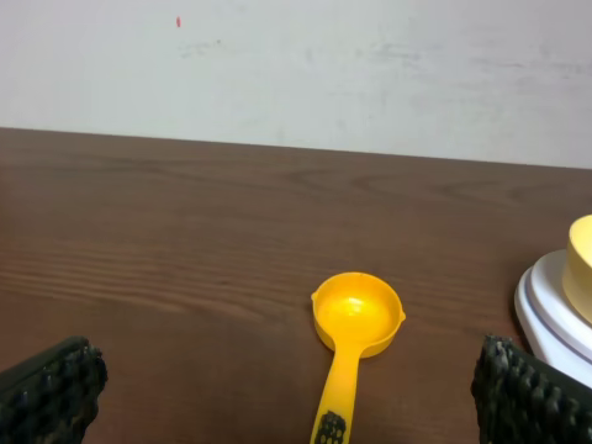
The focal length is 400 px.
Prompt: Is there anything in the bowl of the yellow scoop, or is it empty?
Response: The bowl of the scoop looks empty.

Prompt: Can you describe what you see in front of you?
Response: I see a dark brown wood-grain surface with a yellow scoop lying on it, between my two black textured fingertips. On the right, partly out of view, is a white rounded object with a pale yellow cup-like item on top. Behind the surface is a pale wall with a few scuffs and a small red mark.

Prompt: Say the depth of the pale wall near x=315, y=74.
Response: 54.5 cm.

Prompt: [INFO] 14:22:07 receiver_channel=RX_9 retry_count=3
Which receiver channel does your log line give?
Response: RX_9

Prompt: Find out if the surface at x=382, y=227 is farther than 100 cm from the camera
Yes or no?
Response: No.

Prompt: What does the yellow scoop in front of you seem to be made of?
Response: It seems to be made of plastic.

